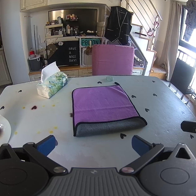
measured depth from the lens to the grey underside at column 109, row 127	42.2 cm
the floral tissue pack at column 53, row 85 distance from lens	55.6 cm
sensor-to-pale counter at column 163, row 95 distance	66.4 cm
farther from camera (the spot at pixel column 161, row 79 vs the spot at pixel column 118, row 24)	the spot at pixel column 161, row 79
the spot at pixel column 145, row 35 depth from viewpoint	189.0 cm
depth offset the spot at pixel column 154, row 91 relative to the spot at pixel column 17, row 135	32.7 cm
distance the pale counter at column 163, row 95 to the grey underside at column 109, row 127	47.3 cm
